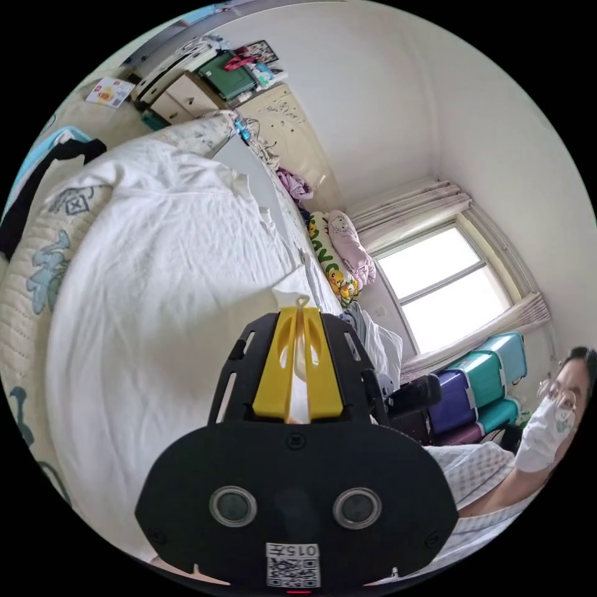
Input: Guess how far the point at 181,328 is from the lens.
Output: 15.4 cm from the camera.
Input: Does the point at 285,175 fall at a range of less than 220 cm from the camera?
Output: Yes
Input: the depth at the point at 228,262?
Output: Depth: 28.1 cm.
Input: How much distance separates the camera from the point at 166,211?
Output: Roughly 18.0 cm from the viewpoint.
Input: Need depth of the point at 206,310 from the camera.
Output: Looks like 19.5 cm.
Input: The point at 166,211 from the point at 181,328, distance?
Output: Approximately 16.9 cm.
